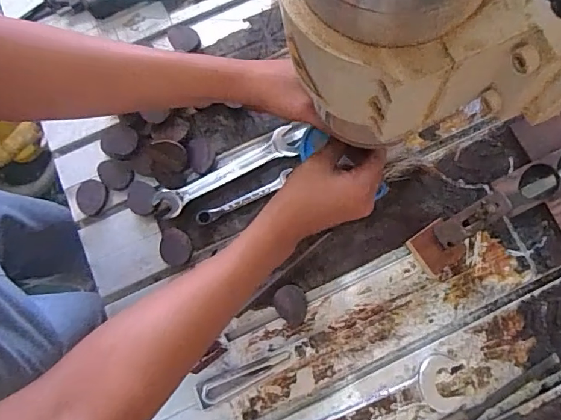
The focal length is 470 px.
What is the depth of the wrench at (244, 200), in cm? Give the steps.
Opposite edges: (195, 219), (292, 171)
Actual size parallel to the image plane: about 13.2 cm
Size in the image = sqrt((292 - 195)^2 + (219 - 171)^2) = 108 px
Distance = focal length * actual size / size in the image = 470 * 13.2 / 108 = 57.4 cm
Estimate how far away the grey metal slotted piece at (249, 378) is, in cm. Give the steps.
Opposite edges: (199, 398), (294, 353)
Actual size parallel to the image plane: about 11.7 cm
Size in the image = sqrt((294 - 199)^2 + (398 - 353)^2) = 105 px
Distance = focal length * actual size / size in the image = 470 * 11.7 / 105 = 52.4 cm
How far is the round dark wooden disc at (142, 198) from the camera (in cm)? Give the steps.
Opposite edges: (141, 180), (141, 216)
Actual size parallel to the image plane: about 4.5 cm
Size in the image = 216 - 180 = 36 px
Distance = focal length * actual size / size in the image = 470 * 4.5 / 36 = 58.8 cm
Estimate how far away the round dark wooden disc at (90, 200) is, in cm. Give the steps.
Opposite edges: (92, 179), (92, 217)
Actual size parallel to the image plane: about 4.7 cm
Size in the image = 217 - 179 = 38 px
Distance = focal length * actual size / size in the image = 470 * 4.7 / 38 = 58.1 cm
